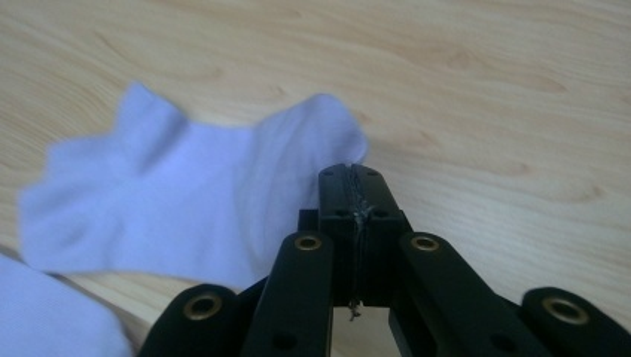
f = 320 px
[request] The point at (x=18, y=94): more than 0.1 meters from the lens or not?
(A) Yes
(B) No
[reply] A
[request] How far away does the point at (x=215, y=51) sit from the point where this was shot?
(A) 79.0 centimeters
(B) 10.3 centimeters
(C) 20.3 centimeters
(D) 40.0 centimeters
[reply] C
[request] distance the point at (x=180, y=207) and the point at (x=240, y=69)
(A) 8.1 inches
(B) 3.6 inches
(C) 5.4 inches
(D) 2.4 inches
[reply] B
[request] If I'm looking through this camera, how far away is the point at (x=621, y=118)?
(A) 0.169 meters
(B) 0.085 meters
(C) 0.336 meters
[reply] A
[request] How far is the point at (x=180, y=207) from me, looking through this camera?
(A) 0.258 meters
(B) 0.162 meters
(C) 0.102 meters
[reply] B
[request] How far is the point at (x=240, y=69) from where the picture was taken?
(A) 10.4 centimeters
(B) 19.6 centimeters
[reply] B
